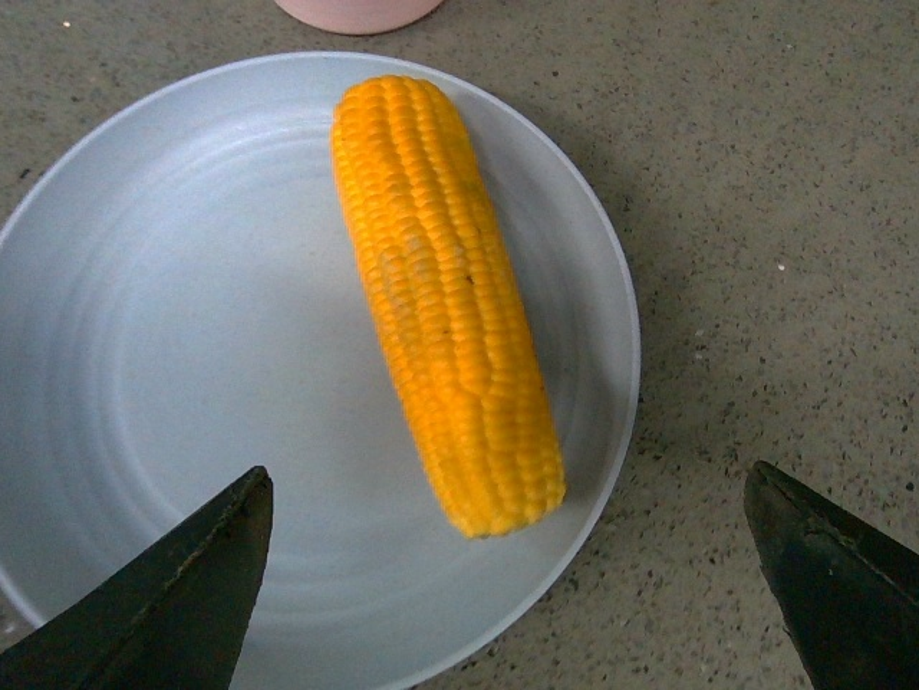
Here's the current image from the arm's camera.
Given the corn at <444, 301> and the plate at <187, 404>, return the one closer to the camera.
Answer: the corn
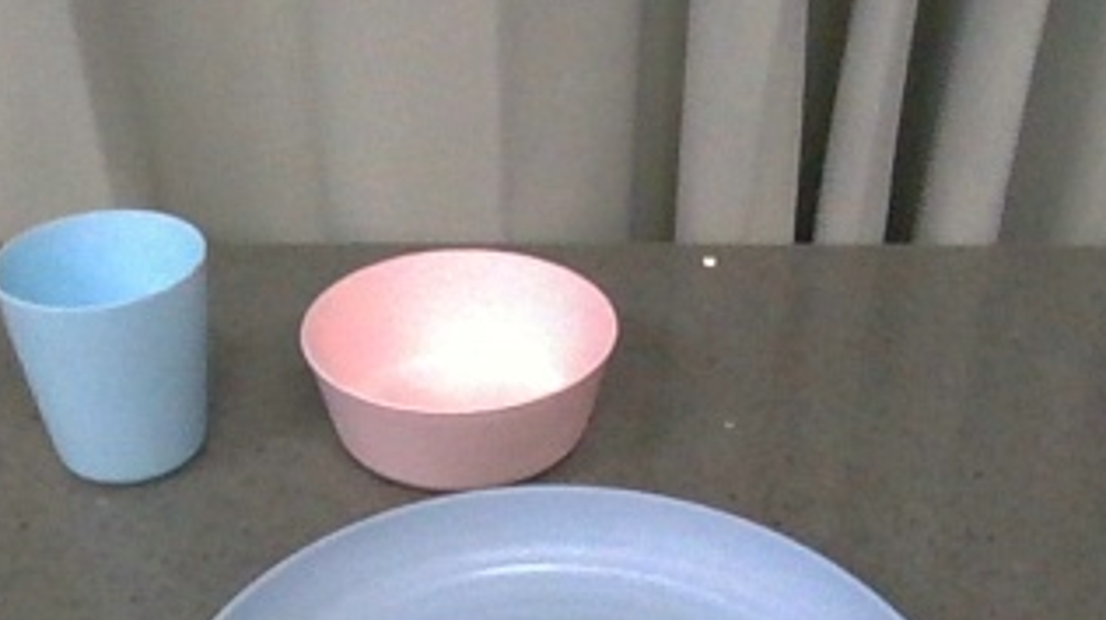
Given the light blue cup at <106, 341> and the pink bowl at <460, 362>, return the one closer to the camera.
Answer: the light blue cup
